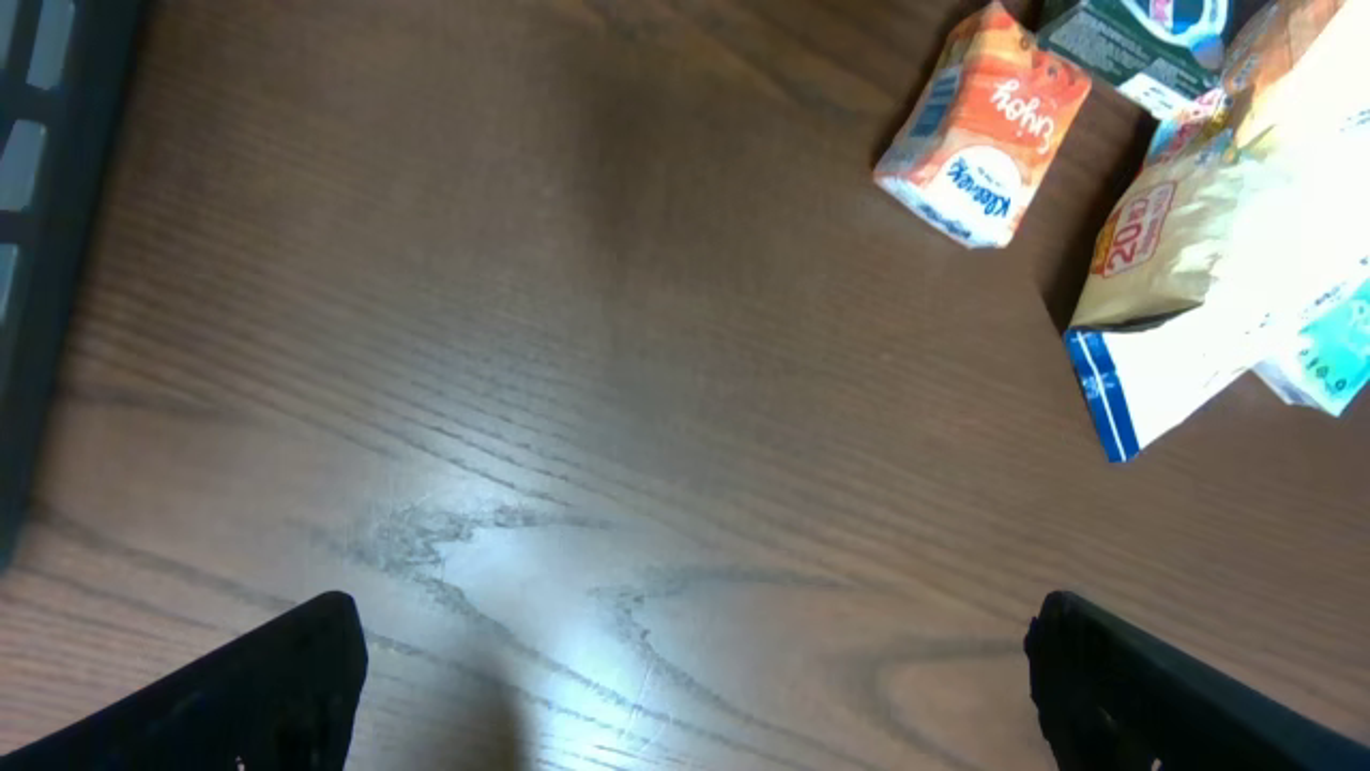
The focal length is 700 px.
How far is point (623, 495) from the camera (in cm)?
28.2
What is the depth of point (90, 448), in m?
0.250
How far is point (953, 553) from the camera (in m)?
0.309
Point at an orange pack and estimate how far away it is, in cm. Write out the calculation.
Position in the image: (977, 142)
Edge pixels: (925, 92), (1051, 162)
Size in the image = sqrt((1051 - 925)^2 + (162 - 92)^2) = 144 px
Physical size: about 5.3 cm
Distance from the camera = focal length * physical size / size in the image = 700 * 5.3 / 144 = 25.8 cm
